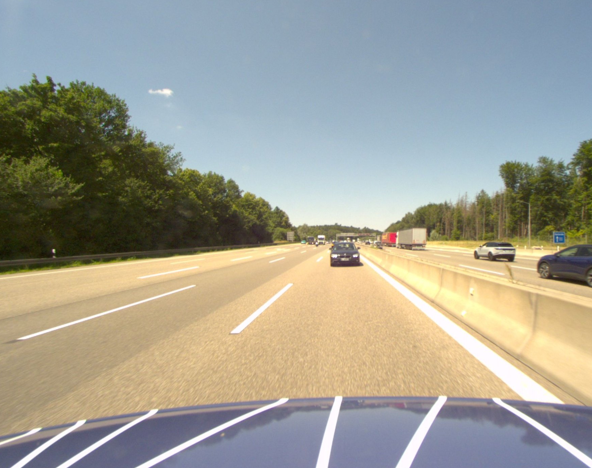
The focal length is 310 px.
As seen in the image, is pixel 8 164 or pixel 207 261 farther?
pixel 8 164

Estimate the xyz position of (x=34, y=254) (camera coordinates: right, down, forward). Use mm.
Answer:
(-21351, 1779, 29238)

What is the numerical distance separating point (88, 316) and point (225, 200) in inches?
2321

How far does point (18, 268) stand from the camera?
81.1ft

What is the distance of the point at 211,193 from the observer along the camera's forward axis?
191ft

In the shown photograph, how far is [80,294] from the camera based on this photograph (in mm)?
11719

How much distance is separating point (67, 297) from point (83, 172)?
2442cm

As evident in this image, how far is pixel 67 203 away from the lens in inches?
1138

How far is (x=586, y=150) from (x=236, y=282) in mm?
87146

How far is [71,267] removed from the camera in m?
24.1

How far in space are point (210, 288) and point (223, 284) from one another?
849 millimetres

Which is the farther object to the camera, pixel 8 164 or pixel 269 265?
pixel 8 164

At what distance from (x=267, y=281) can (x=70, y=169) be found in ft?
87.7

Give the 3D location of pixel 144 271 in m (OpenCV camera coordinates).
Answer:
(-9.02, 2.32, 20.44)

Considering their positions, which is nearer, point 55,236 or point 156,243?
point 55,236

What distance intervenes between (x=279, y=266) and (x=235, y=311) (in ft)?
41.8

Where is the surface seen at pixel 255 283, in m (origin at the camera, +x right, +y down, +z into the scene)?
(-1.49, 2.01, 12.75)

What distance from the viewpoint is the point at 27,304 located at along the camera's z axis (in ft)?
33.9

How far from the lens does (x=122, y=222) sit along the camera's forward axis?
124ft

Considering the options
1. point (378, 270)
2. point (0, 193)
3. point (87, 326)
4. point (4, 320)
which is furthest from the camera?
point (0, 193)

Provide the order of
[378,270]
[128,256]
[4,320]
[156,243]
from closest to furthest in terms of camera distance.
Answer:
[4,320] < [378,270] < [128,256] < [156,243]

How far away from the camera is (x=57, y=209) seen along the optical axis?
28358 millimetres

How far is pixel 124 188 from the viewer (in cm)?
4383
